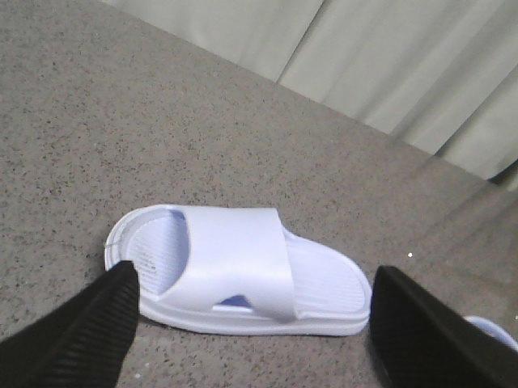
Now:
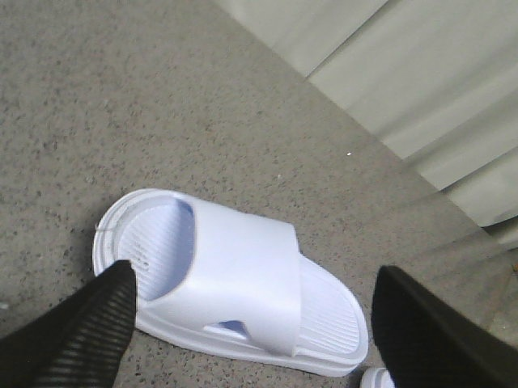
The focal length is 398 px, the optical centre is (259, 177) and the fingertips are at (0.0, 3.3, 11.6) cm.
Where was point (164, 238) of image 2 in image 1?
[165, 244]
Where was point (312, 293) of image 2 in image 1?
[312, 266]
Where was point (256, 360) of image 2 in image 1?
[271, 333]
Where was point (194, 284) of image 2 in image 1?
[195, 273]
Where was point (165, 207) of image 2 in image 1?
[161, 219]
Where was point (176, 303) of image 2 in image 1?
[183, 291]
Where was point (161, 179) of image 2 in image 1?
[156, 199]
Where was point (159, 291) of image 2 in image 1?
[168, 286]
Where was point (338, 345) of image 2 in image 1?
[344, 305]
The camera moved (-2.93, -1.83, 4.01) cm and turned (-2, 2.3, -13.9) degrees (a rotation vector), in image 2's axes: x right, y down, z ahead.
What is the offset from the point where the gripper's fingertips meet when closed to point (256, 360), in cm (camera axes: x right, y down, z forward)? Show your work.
Same point in image 1: (271, 333)
Lens distortion: small
Without the rotation = (271, 333) rotated by (2, -2.3, 13.9) degrees = (219, 314)
Shift in y = 314 - 360 = -46 px
Pixels from centre = 314 - 177 = 137 px
Depth = (focal length · move down - pixels from centre · move ahead) / shift = (398 · (-1.83) - 137 · 4.01) / (-46) = (-728.34 - 549.37) / (-46) = -1277.71 / (-46) = 27.8 cm
Right of the camera = (x - centre x) · depth / focal length = (256 - 259) · 27.8 / 398 = -0.2 cm
Down from the camera = (y - centre y) · depth / focal length = (360 - 177) · 27.8 / 398 = 12.8 cm
Offset = (right, down, depth) - fingertips = (-0.2, 12.8, 27.8) - (0.0, 3.3, 11.6) = (-0.2, 9.5, 16.2) cm
Between the fingers? no
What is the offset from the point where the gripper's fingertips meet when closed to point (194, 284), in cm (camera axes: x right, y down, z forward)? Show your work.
Same point in image 1: (195, 273)
Lens distortion: small
Without the rotation = (195, 273) rotated by (2, -2.3, 13.9) degrees = (160, 239)
Shift in y = 239 - 284 = -45 px
Pixels from centre = 239 - 177 = 62 px
Depth = (focal length · move down - pixels from centre · move ahead) / shift = (398 · (-1.83) - 62 · 4.01) / (-45) = (-728.34 - 248.62) / (-45) = -976.96 / (-45) = 21.7 cm
Right of the camera = (x - centre x) · depth / focal length = (194 - 259) · 21.7 / 398 = -3.5 cm
Down from the camera = (y - centre y) · depth / focal length = (284 - 177) · 21.7 / 398 = 5.8 cm
Offset = (right, down, depth) - fingertips = (-3.5, 5.8, 21.7) - (0.0, 3.3, 11.6) = (-3.5, 2.5, 10.1) cm
Between the fingers? no
